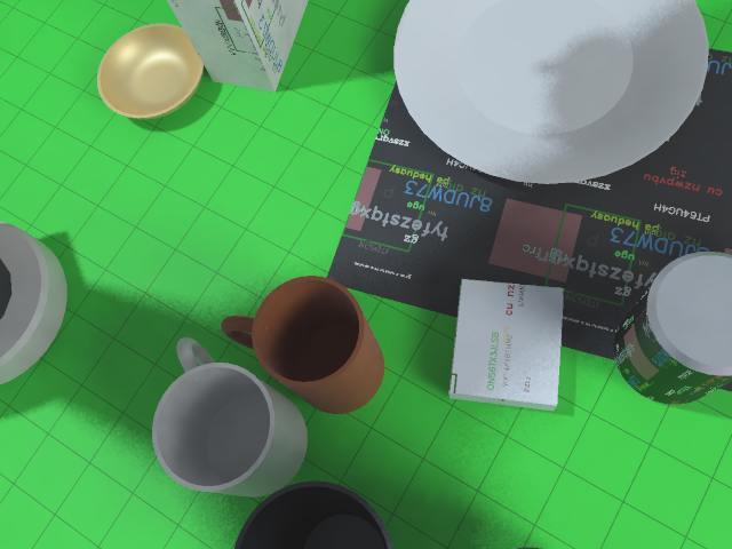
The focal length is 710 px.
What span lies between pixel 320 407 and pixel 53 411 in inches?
8.67

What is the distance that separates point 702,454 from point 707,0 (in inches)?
14.80

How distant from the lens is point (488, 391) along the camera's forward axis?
19.12 inches

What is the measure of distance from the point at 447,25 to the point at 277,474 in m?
0.397

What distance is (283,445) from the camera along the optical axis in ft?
1.485

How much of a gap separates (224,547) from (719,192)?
451mm

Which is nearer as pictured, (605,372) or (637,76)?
(605,372)

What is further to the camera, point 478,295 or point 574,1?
point 574,1

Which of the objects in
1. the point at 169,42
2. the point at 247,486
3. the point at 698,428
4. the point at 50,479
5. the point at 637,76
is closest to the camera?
the point at 247,486

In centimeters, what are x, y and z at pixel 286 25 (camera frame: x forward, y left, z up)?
(61.4, 6.9, 21.6)

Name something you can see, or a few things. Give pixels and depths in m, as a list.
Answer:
- mug (315,343): 0.537 m
- can (679,332): 0.399 m
- plate (550,81): 0.583 m
- bowl (150,72): 0.643 m

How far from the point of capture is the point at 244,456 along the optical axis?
0.516 m

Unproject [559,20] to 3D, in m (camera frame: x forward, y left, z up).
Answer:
(0.602, -0.165, 0.217)

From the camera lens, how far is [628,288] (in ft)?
1.712

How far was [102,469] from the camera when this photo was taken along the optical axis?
531 millimetres

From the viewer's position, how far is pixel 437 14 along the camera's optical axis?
609 mm

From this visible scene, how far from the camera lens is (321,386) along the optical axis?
42.1cm

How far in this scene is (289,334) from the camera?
500 mm
